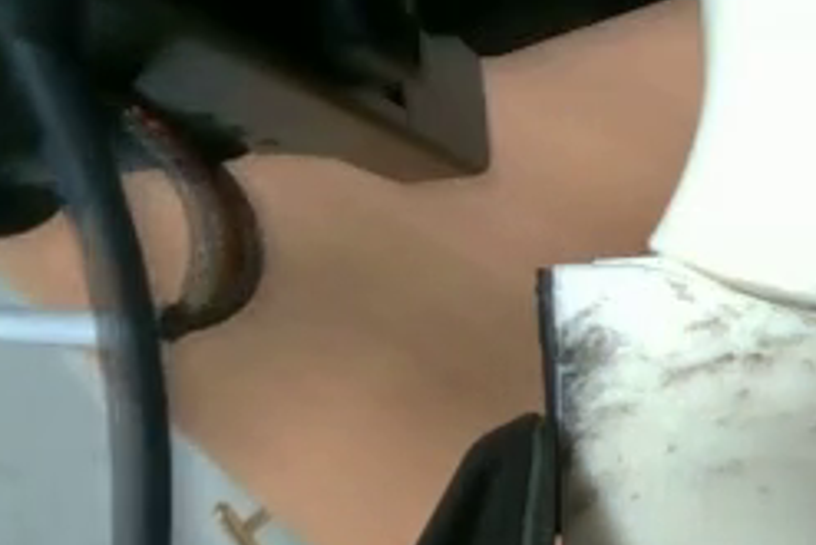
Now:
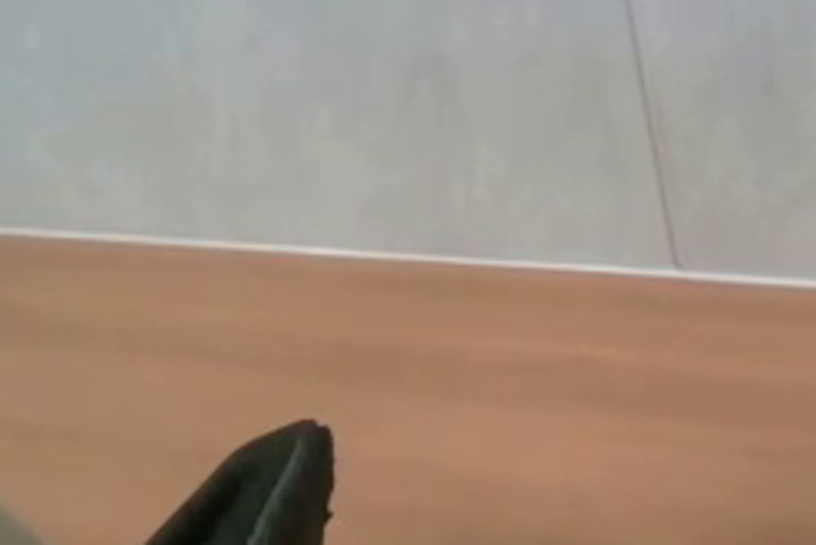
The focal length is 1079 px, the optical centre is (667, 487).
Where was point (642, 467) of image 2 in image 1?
out of view
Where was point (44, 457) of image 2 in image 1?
[589, 134]
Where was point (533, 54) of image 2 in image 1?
out of view
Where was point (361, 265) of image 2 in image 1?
out of view
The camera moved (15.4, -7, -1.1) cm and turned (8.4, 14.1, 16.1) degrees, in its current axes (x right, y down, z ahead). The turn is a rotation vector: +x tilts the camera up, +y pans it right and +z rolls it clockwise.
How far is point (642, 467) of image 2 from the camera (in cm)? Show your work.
In image 1: out of view, so can't triangulate
Depth: about 64.7 cm
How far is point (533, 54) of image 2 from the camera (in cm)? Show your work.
In image 1: out of view, so can't triangulate
Depth: about 65.4 cm
